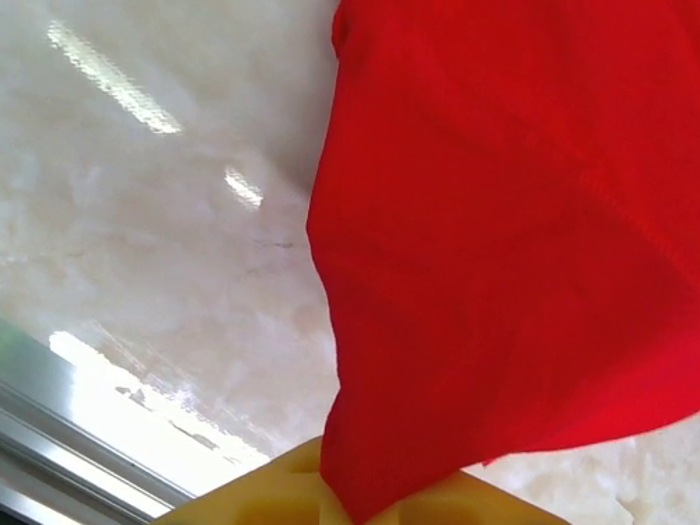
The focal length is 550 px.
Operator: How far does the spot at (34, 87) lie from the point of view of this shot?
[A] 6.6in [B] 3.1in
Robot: A
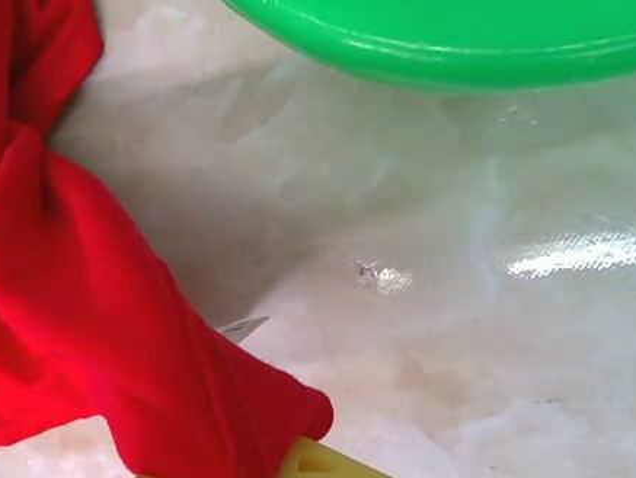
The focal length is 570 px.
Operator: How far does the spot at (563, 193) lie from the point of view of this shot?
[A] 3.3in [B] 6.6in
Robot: B
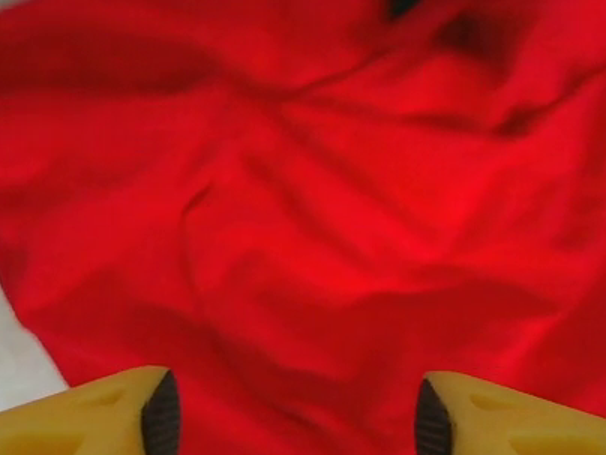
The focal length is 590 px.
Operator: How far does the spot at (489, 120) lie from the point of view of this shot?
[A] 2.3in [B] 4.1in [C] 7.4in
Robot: C
